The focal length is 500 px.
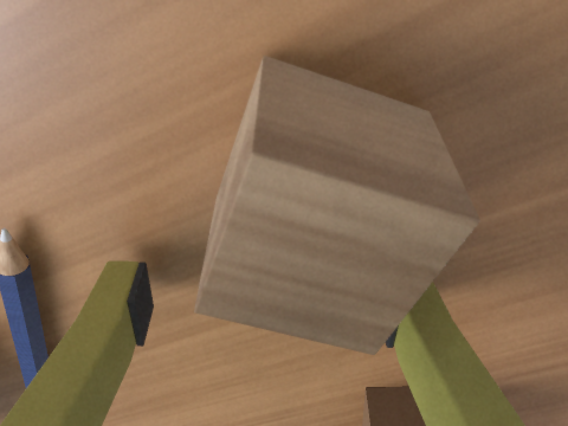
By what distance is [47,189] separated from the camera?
5.18 inches

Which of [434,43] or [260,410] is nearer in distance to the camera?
[434,43]

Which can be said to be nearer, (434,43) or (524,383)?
(434,43)

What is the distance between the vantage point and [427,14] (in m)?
0.10

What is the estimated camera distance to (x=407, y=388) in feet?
0.61

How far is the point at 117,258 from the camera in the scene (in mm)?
147

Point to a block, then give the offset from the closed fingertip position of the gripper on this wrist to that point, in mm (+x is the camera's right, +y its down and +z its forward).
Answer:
(330, 212), offset (13, -21, -62)

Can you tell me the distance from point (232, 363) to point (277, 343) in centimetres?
2.0

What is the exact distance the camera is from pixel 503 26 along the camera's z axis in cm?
10.4

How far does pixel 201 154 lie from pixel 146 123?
0.60 inches

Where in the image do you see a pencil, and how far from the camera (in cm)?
(20, 305), 14.7 cm

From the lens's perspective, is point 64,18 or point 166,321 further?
point 166,321

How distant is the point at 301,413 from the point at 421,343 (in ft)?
0.32

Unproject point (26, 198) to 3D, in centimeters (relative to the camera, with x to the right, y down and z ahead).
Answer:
(-7.0, -0.4, 13.3)

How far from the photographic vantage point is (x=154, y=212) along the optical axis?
0.446 feet

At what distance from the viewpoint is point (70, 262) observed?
0.15 meters

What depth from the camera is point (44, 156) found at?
0.410 ft

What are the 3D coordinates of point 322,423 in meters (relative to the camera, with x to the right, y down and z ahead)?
(0.016, 0.086, 0.204)

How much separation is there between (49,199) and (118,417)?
113 millimetres
